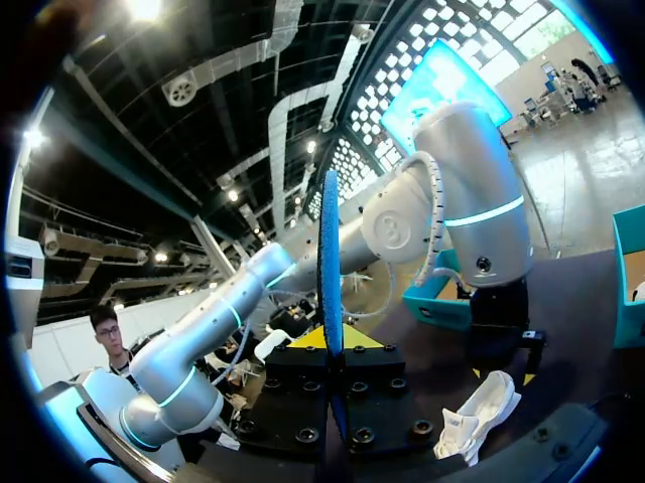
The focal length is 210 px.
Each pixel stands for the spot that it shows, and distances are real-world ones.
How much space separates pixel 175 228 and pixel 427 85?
24.441ft

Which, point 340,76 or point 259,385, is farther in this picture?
point 340,76

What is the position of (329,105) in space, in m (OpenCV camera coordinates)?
(-0.250, -4.653, 5.808)

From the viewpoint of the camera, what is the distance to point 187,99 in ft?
9.416

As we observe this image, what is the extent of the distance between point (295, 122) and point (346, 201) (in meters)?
3.404

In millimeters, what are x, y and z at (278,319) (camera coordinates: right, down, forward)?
(-744, 924, 2546)

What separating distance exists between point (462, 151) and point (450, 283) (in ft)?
2.705

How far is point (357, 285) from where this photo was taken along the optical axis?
4.450 meters

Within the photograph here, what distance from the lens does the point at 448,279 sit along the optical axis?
2.851 feet

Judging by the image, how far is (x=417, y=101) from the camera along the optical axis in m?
1.183

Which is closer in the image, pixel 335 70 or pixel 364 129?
pixel 335 70

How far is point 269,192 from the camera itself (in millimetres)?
7620

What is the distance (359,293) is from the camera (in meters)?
4.007

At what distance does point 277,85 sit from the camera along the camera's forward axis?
4.312 meters

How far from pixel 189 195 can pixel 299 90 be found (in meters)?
4.541

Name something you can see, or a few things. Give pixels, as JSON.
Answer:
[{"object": "insole", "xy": [330, 252]}]

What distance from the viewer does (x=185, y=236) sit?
6.140 metres

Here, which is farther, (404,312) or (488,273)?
(404,312)
